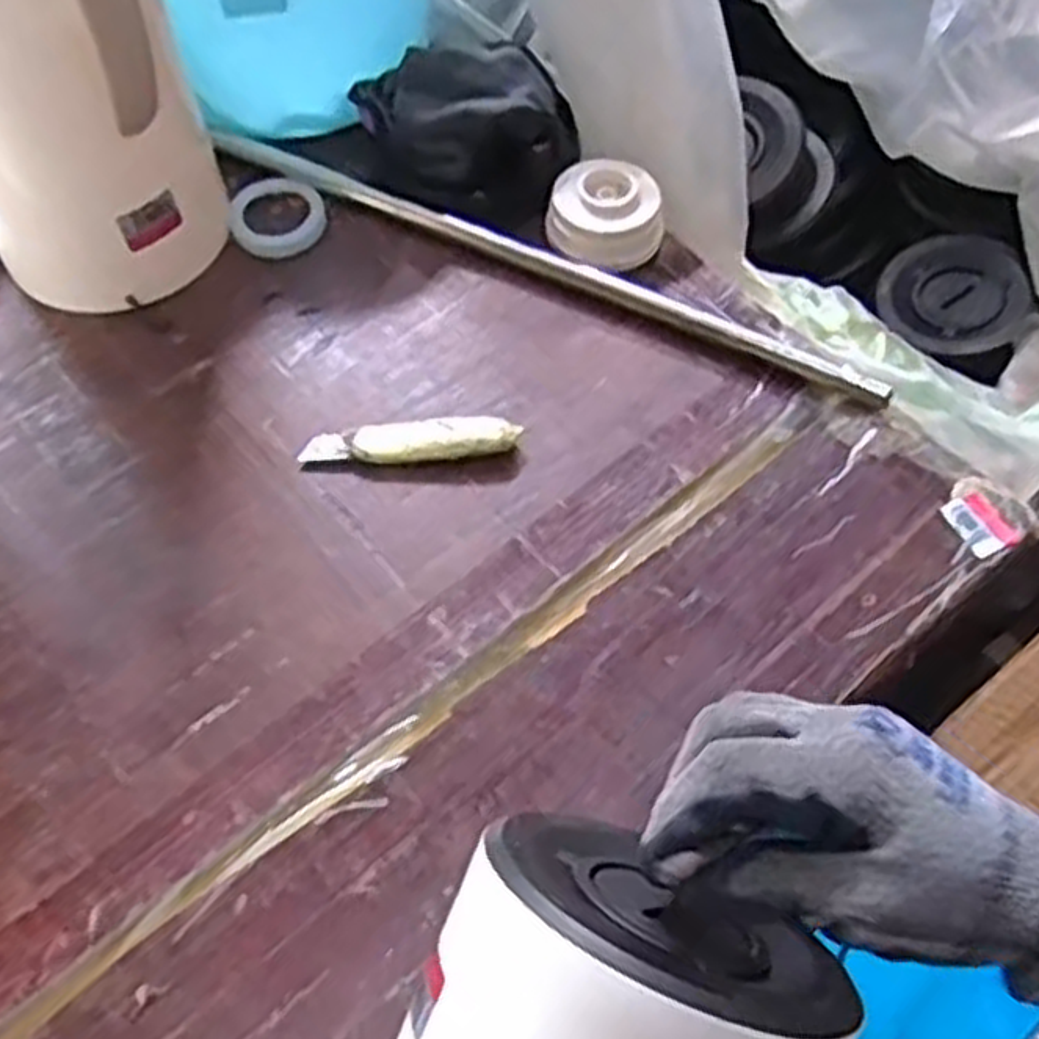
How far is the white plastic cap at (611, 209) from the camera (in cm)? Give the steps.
Endpoints: (544, 219), (664, 220)
Real size ~ 7.0 cm
Apparent size = sqrt((664 - 544)**2 + (220 - 219)**2) = 120 px
Focal length ~ 1090 px
Distance from the camera = focal length * real size / apparent size = 1090 * 7.0 / 120 = 63.6 cm
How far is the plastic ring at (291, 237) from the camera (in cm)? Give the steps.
Endpoints: (228, 219), (327, 219)
Real size ~ 6.0 cm
Apparent size = 327 - 228 = 99 px
Distance from the camera = focal length * real size / apparent size = 1090 * 6.0 / 99 = 66.1 cm
